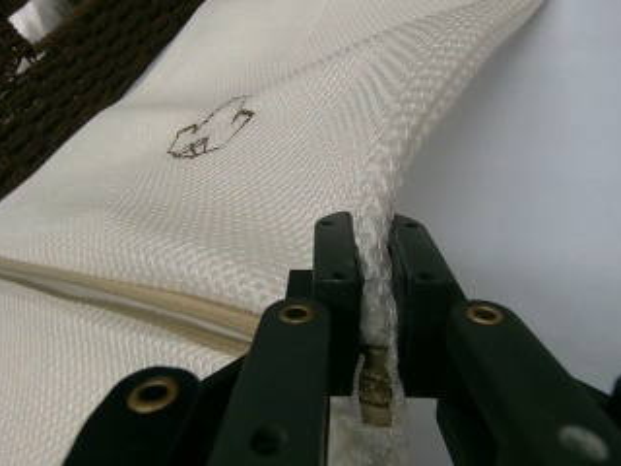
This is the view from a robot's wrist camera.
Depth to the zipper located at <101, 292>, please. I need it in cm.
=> I'd say 17.6 centimeters.
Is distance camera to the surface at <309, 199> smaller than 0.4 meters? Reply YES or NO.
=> YES
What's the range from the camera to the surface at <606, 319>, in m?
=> The depth is 0.120 meters.
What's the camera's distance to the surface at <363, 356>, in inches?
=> I'd say 3.3 inches.
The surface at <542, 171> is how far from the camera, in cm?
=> Approximately 15.9 centimeters.
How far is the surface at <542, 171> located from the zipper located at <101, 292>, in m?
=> About 0.182 meters apart.
